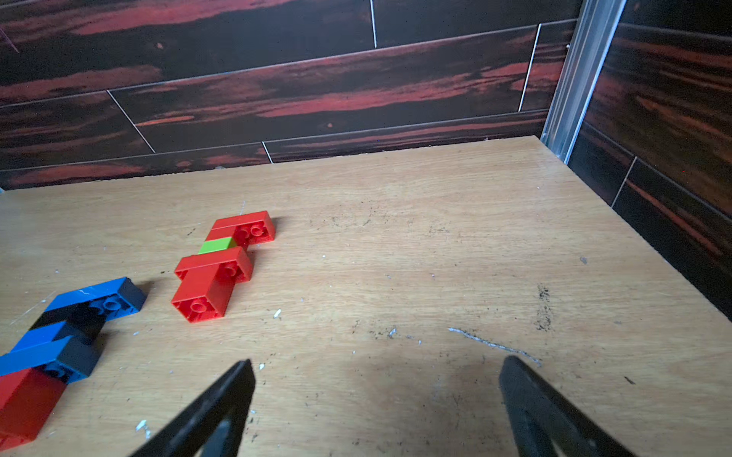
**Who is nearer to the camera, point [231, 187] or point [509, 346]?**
Point [509, 346]

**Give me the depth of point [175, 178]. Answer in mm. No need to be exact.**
489 millimeters

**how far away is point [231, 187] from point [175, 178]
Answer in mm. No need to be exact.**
151 millimeters

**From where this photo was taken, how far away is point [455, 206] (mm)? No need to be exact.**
321 millimeters

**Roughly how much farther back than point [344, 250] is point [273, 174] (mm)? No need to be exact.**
159 millimeters

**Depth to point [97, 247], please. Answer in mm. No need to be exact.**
356 millimeters

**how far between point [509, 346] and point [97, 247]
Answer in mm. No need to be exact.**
514 millimeters

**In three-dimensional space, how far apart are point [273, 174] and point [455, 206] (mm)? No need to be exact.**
311 millimeters

